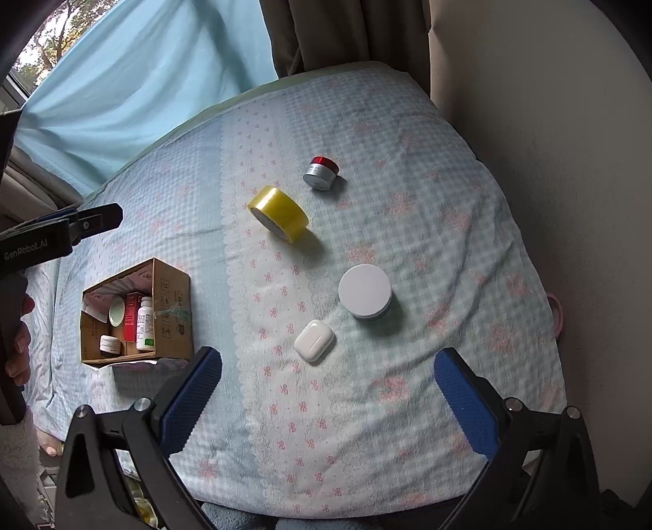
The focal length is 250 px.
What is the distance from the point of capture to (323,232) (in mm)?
409

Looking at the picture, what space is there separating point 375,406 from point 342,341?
105 mm

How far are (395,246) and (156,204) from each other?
58.1cm

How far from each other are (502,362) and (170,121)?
4.246 ft

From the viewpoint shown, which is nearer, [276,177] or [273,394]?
[273,394]

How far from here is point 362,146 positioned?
45.0 centimetres

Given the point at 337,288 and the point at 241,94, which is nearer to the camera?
the point at 337,288

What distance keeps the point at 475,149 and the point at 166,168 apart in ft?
2.902

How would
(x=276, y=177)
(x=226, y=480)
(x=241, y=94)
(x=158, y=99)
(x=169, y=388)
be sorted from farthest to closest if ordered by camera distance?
(x=158, y=99) > (x=241, y=94) > (x=276, y=177) > (x=226, y=480) > (x=169, y=388)

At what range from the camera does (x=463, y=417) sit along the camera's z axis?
0.076 m

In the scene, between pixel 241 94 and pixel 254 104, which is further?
pixel 241 94

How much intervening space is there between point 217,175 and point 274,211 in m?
0.272

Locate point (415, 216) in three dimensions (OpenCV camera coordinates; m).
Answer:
(0.143, -0.078, 0.380)

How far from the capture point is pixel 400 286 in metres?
0.352

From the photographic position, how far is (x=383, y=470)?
0.856 ft

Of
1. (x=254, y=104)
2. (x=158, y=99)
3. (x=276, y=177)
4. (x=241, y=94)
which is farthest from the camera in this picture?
(x=158, y=99)

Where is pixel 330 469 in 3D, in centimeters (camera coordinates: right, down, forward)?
(0.7, 29.6, 27.7)

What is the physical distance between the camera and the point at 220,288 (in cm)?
42.0

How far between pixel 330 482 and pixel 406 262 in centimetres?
35.5

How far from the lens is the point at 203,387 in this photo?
0.091m

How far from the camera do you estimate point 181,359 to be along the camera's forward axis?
1.158 feet

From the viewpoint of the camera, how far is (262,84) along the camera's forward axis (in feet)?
2.586

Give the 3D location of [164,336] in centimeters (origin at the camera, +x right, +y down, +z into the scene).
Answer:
(-25.4, 10.9, 32.5)
